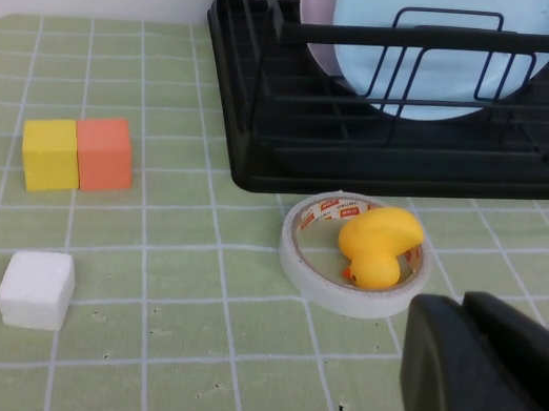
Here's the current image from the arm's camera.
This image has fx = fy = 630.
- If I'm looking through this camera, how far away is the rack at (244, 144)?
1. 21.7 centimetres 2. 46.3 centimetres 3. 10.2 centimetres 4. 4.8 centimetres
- 2
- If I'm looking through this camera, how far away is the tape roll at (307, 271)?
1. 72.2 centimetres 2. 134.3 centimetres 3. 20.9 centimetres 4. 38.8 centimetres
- 4
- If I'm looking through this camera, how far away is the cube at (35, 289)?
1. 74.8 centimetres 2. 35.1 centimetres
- 2
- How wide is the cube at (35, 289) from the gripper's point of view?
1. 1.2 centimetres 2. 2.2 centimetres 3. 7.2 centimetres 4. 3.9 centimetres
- 4
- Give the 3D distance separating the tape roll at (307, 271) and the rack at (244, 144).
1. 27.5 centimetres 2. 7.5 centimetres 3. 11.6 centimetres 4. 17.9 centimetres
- 3
